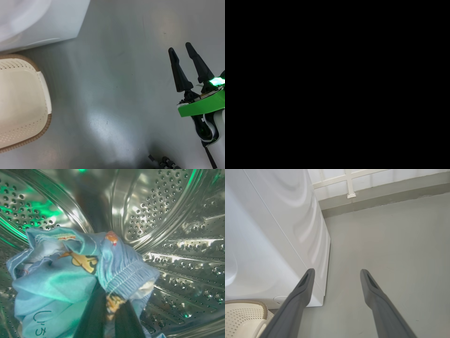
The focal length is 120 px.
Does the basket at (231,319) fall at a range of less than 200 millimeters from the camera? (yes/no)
No
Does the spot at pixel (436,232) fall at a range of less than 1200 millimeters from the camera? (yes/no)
Yes
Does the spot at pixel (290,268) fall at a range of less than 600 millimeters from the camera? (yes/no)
Yes
